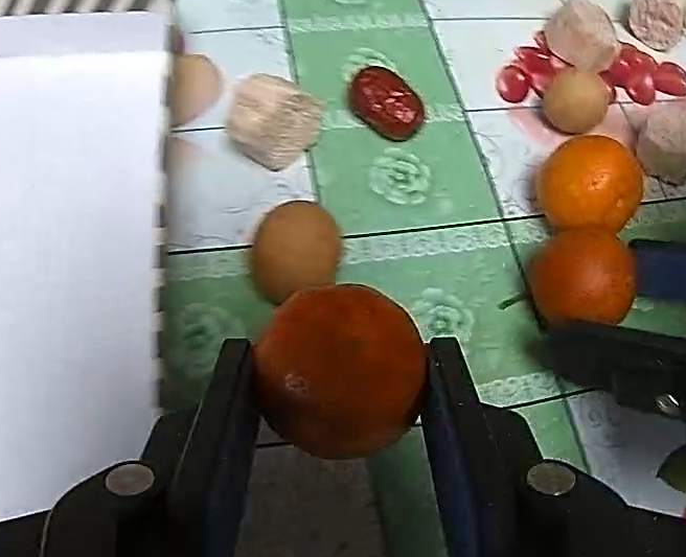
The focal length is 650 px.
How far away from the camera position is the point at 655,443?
0.17 meters

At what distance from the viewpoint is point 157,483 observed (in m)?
0.08

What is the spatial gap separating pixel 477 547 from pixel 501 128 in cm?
17.4

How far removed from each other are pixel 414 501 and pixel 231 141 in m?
0.13

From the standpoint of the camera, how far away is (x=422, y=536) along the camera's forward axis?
154 millimetres

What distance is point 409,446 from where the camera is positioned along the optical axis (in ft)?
0.55

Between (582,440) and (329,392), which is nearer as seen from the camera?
(329,392)

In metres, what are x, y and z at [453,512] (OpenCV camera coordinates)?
(0.016, 0.034, 0.088)

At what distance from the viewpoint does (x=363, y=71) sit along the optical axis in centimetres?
20.7

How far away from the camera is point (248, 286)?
0.18 m

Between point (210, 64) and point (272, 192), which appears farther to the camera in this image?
point (210, 64)

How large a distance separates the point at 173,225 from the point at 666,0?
21.9cm

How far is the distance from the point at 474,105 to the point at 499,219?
49mm

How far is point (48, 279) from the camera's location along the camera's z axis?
0.567 ft

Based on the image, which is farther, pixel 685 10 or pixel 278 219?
pixel 685 10

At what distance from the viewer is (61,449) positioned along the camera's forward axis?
0.15 meters

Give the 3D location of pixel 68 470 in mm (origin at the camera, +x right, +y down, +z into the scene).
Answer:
(-69, 51, 150)

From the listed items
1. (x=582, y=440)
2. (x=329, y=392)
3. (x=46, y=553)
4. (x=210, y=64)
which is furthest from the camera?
(x=210, y=64)

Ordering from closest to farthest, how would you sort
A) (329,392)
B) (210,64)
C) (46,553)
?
(46,553)
(329,392)
(210,64)

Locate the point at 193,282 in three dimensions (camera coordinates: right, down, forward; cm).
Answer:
(-4.3, 0.2, 18.3)

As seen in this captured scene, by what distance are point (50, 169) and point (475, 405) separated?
6.11 inches

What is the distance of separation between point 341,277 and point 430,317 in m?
0.03

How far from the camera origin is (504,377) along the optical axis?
0.18 metres
